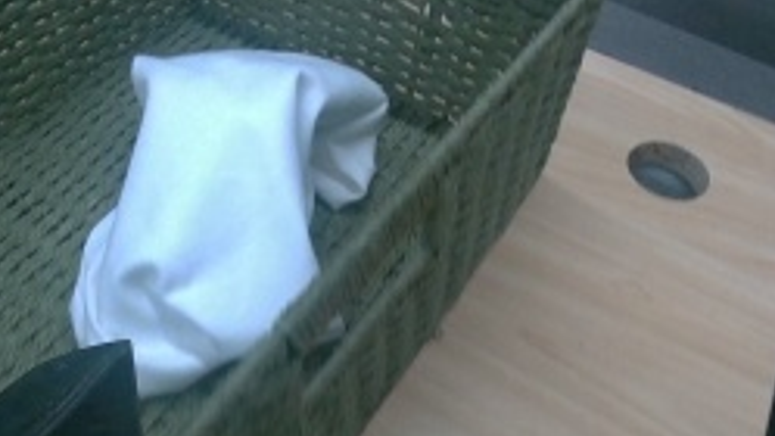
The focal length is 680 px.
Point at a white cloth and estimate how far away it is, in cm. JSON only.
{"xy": [263, 123], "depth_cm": 27.8}
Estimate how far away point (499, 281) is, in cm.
34.8
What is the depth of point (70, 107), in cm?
38.6
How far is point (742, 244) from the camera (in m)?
0.377
